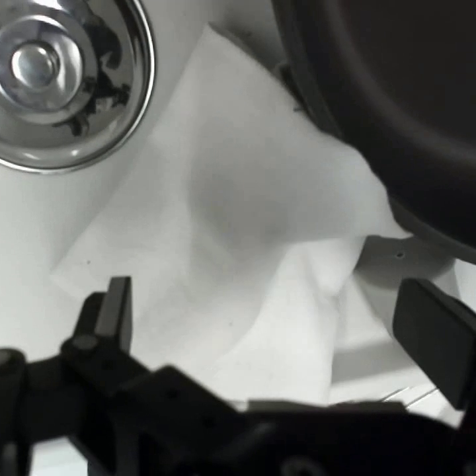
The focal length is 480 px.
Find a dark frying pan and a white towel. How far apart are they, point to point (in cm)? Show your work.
Dark frying pan: pixel (473, 86), depth ≈ 22.0 cm
White towel: pixel (250, 192), depth ≈ 21.8 cm
Offset in the image plane ≈ 11.2 cm
Depth offset = 22.0 − 21.8 = 0.2 cm
Total distance = √(offset in the image plane² + depth offset²) = √(11.2² + 0.2²) = 11.2 cm
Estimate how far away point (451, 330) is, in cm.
13.2
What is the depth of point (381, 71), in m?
0.21
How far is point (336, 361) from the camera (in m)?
0.27
